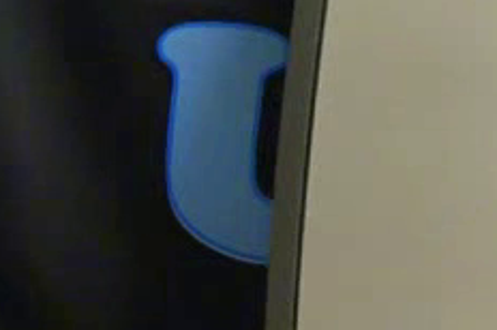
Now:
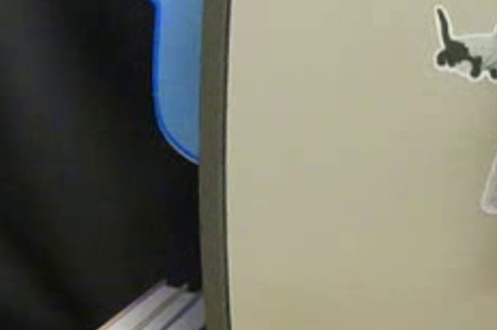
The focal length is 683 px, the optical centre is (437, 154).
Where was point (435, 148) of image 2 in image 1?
out of view
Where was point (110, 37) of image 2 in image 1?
[118, 103]
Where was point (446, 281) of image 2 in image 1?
out of view
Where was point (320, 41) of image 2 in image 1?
[419, 131]
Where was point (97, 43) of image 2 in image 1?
[103, 109]
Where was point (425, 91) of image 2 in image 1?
out of view
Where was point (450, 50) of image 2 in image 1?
out of view
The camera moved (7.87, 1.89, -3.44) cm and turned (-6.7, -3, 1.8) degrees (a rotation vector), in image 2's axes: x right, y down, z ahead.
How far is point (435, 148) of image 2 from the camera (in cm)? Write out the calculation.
In image 1: out of view, so can't triangulate
Depth by eye: about 40.7 cm
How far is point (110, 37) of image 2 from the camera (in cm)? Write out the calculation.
In image 1: (118, 103)
Lens distortion: too large to triangulate
Depth by eye: about 80.1 cm
